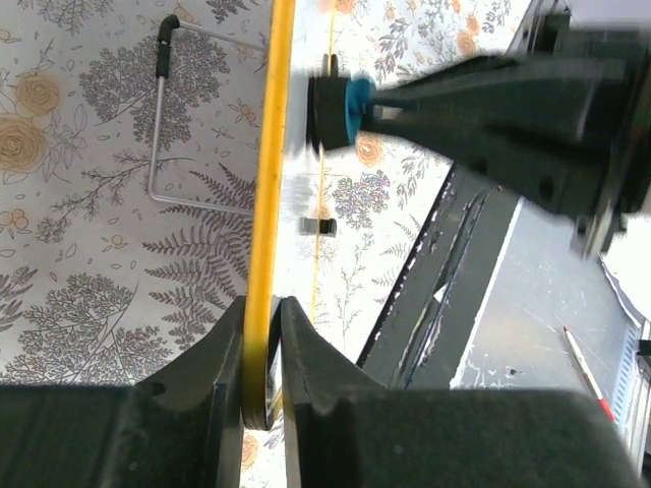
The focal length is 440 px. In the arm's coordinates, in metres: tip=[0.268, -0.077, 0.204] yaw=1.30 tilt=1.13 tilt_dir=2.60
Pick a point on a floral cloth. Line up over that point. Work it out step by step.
Floral cloth: pixel (27, 277)
Going straight down, the gripper lands at: (135, 317)
Gap right in the picture ≈ -0.072 m
Gap up in the picture ≈ 0.025 m
Picture right, in the arm's axes = (cos(yaw), sin(yaw)) = (cos(1.30), sin(1.30)) = (0.267, 0.964)
Picture up, in the arm's axes = (-sin(yaw), cos(yaw)) = (-0.964, 0.267)
Move = gap right · picture right + gap up · picture up = -0.072 · (0.267, 0.964) + 0.025 · (-0.964, 0.267) = (-0.043, -0.063) m
Target = tip + move = (0.268, -0.077) + (-0.043, -0.063) = (0.225, -0.140) m
Distance to move = √((-0.043)² + (-0.063)²) = 0.076 m
Lined up before the move (within 0.02 m)? 0.076 ≥ 0.02, so no
